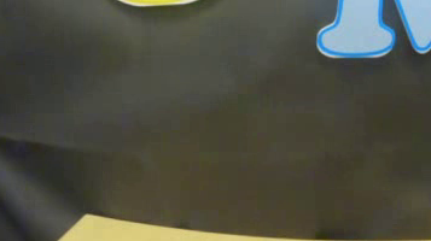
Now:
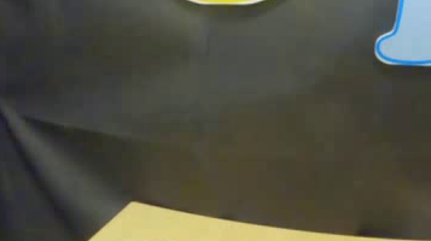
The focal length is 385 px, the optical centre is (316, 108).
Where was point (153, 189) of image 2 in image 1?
[105, 201]
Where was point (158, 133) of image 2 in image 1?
[104, 141]
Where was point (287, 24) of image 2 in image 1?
[228, 22]
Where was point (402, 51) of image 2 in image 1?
[346, 43]
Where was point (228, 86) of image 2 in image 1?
[170, 89]
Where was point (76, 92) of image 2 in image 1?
[23, 103]
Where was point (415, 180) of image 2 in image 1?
[371, 178]
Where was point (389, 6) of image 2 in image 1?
out of view
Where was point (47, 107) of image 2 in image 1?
out of view
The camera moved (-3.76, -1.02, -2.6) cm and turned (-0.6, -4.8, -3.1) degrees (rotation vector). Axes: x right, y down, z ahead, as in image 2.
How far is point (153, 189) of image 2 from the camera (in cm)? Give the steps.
Same point in image 1: (105, 201)
Lens distortion: too large to triangulate
Estimated depth ≈ 72.7 cm
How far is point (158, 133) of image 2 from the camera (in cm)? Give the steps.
Same point in image 1: (104, 141)
Lens distortion: too large to triangulate
Estimated depth ≈ 68.7 cm
